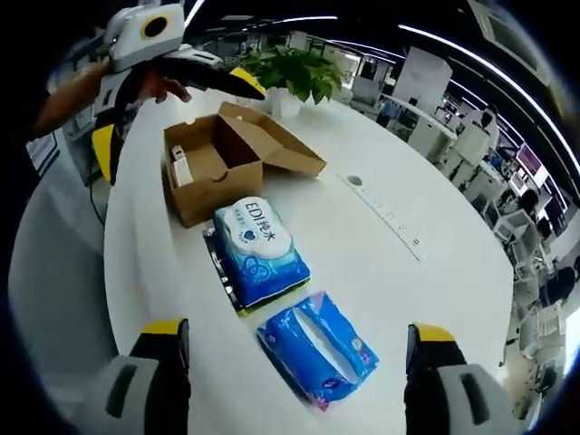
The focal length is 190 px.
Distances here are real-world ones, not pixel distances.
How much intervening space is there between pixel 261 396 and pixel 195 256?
0.229 meters

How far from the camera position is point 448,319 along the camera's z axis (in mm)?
273

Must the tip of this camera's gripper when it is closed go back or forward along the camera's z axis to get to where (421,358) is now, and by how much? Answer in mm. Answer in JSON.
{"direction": "back", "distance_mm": 66}

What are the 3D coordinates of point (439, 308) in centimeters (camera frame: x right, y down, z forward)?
(27.9, 14.7, 28.6)

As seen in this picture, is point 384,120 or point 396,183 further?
point 384,120

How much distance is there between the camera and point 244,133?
1.187 feet

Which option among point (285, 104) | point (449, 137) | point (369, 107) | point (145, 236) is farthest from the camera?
point (369, 107)

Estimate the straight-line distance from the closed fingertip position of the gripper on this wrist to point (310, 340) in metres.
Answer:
0.078

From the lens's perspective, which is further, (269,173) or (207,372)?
(269,173)

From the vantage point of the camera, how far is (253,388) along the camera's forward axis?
179 mm

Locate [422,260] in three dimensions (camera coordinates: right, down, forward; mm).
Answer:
(267, 56, 349)

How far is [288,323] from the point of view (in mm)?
190

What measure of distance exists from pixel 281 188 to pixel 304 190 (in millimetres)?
51

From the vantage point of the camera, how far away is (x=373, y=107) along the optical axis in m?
2.822

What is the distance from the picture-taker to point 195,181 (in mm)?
241

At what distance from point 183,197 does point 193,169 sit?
7.46 inches

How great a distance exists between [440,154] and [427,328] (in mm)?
3581

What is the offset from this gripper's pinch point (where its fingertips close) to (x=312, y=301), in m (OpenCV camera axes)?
(0.004, 0.022, 0.085)

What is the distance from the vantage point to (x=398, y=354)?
229 mm

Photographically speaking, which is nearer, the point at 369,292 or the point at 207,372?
the point at 207,372

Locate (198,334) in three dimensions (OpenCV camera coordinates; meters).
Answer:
(-0.136, 0.134, 0.205)

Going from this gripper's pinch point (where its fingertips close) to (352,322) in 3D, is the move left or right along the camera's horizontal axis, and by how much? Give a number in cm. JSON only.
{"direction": "right", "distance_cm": 6.9}

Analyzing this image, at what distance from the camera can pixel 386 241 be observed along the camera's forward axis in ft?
1.182

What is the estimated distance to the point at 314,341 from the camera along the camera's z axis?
18.1 centimetres

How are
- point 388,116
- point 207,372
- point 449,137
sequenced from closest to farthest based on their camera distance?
1. point 207,372
2. point 449,137
3. point 388,116

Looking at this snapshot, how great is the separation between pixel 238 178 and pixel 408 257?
354 millimetres

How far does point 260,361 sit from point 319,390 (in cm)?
8.8
